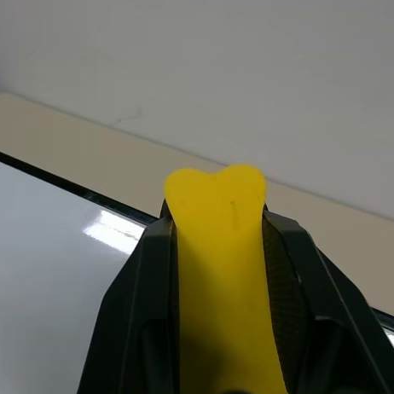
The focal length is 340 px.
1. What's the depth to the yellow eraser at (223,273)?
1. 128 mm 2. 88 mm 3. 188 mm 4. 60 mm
2
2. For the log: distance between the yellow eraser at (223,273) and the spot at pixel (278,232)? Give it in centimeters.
1.9 cm
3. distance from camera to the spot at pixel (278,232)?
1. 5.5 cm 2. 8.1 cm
2
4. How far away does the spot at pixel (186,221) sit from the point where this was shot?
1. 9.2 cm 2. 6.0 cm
1
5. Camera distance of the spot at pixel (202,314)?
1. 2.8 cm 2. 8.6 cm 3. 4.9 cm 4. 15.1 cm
2
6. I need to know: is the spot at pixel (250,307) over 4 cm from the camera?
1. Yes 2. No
1
